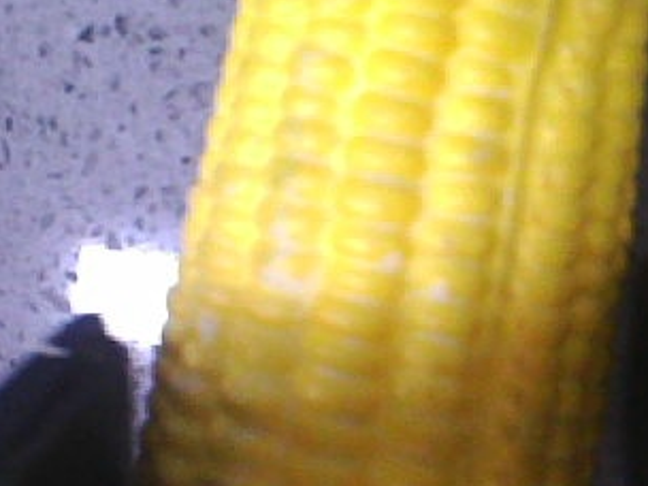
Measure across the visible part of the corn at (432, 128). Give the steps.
Physical span ≈ 4.5 cm
Endpoints: (218, 92), (636, 163)
Span in pixels = sqrt((636 - 218)^2 + (163 - 92)^2) = 424 px
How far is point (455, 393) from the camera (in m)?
0.10
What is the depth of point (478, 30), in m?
0.10
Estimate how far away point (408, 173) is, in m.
0.10
